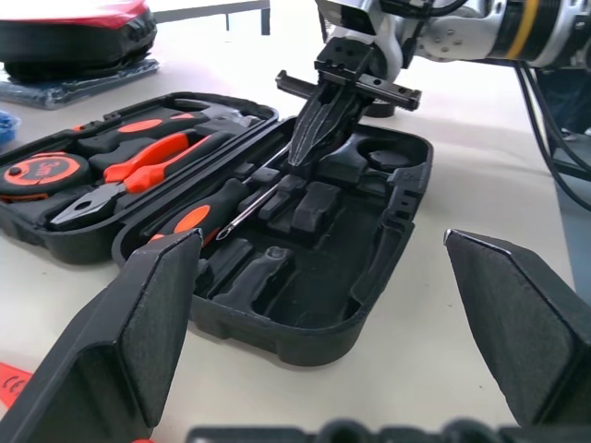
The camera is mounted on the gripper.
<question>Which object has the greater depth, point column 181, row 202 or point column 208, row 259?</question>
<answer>point column 181, row 202</answer>
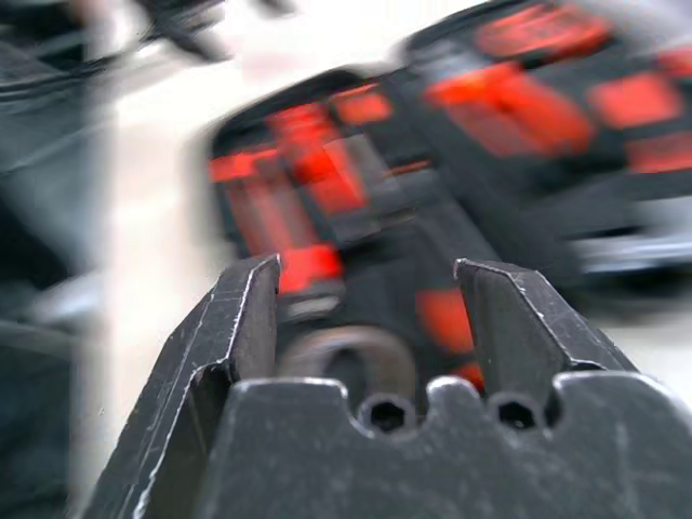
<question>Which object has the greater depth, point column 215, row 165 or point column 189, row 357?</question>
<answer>point column 215, row 165</answer>
